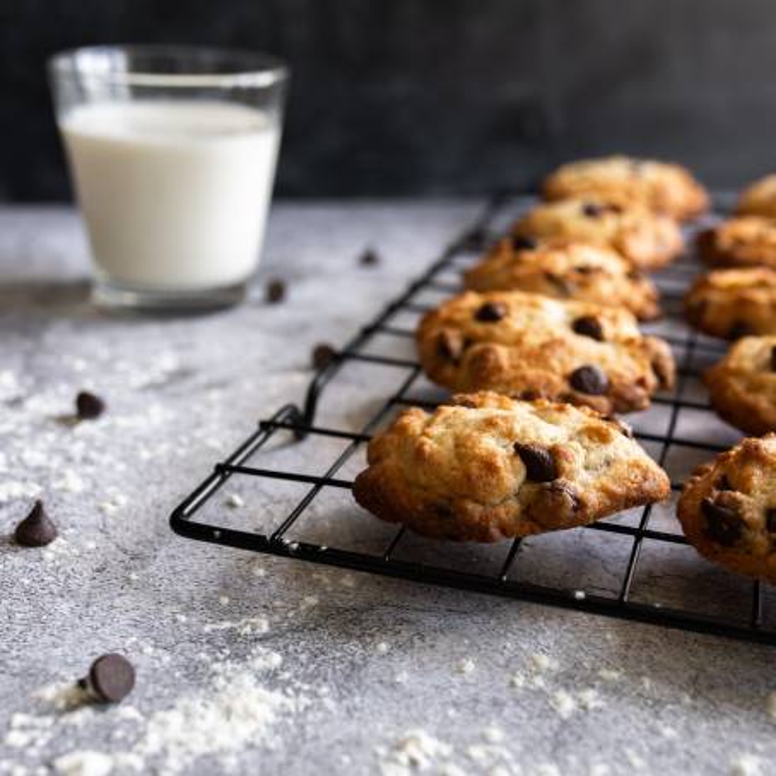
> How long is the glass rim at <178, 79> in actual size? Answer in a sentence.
I make the glass rim at <178, 79> about 3.0 inches.
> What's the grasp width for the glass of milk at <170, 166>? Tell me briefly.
Around 3.3 inches across.
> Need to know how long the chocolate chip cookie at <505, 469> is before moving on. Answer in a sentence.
That's around 2.7 inches.
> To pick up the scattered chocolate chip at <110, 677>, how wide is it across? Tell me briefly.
0.4 inches wide.
